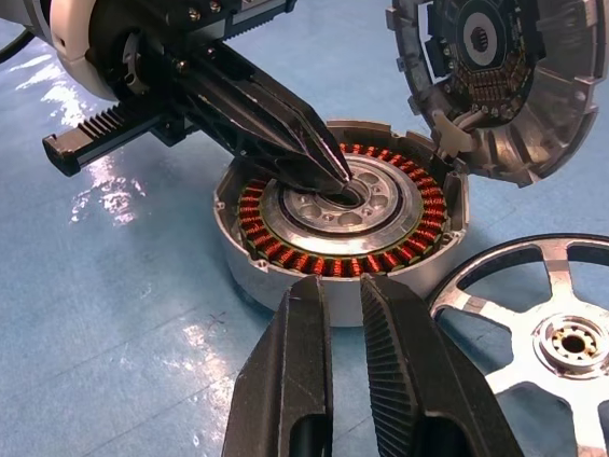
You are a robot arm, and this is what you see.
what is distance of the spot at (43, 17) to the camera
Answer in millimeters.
166 millimetres
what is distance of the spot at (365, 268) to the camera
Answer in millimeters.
147 millimetres
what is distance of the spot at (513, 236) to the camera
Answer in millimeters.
186 millimetres
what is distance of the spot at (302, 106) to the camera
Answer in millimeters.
162 millimetres
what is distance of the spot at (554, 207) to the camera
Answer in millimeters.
198 millimetres
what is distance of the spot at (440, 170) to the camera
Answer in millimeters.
174 millimetres
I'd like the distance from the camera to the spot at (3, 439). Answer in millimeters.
137 millimetres
